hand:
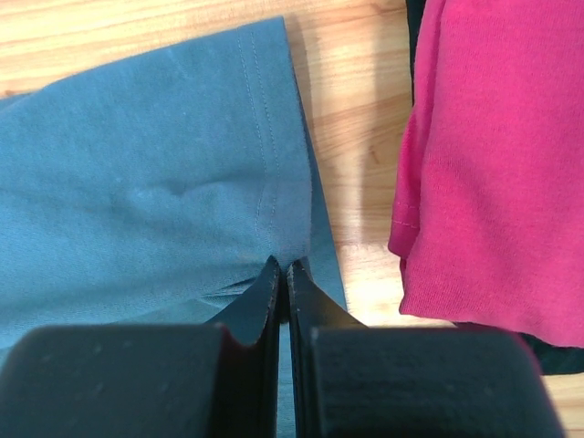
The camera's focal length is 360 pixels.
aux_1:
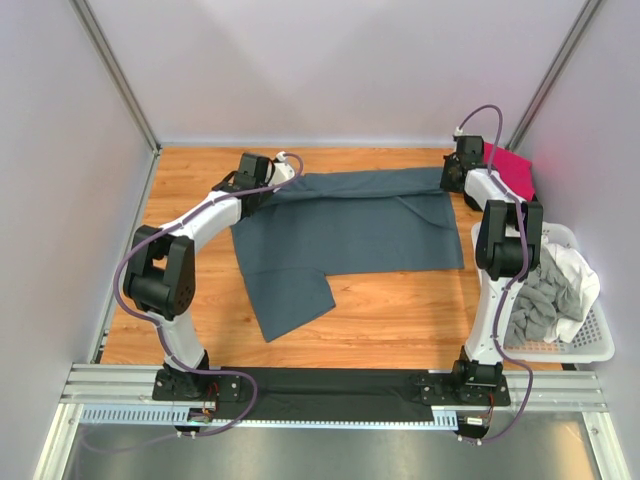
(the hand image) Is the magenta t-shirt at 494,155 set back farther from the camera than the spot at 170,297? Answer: No
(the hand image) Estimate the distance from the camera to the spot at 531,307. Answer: It's 0.105 m away.
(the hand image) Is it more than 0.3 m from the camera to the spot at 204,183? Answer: No
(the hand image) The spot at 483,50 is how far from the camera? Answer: That's 0.105 m.
